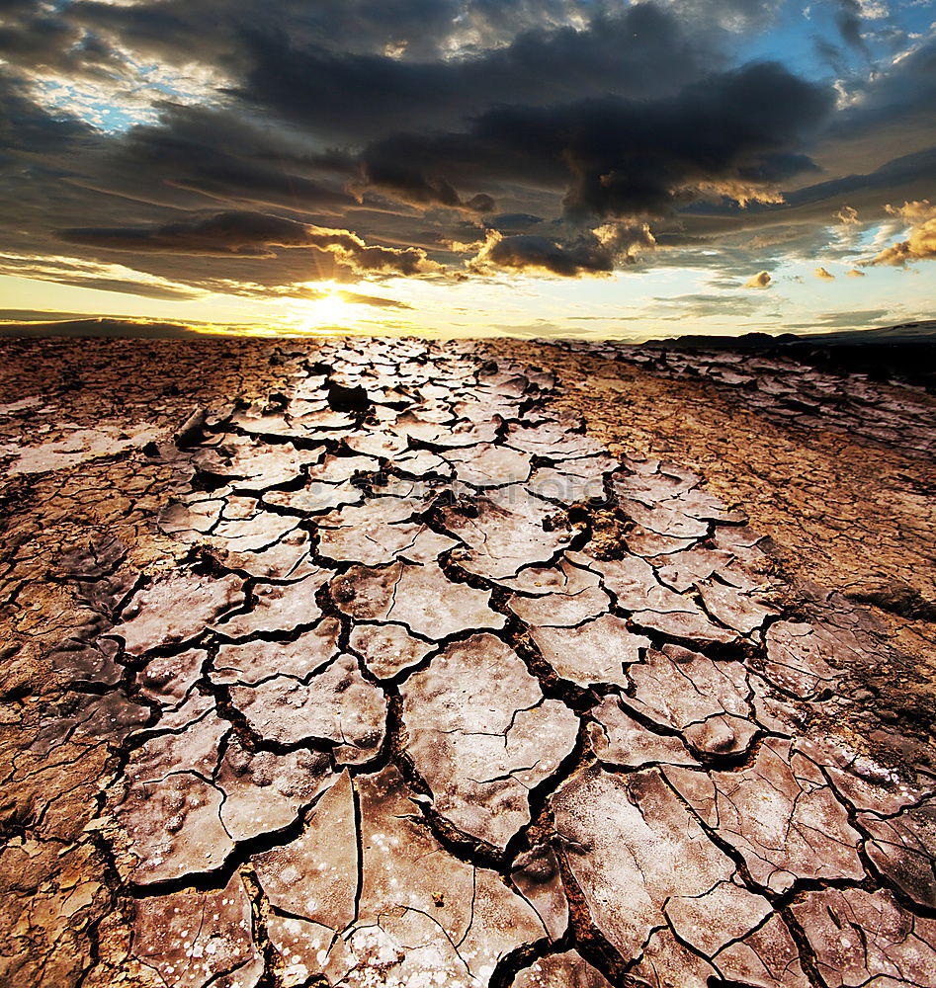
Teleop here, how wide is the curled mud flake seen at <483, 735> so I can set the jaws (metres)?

around 0.200 metres

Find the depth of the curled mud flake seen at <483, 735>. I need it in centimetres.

around 55.9 centimetres

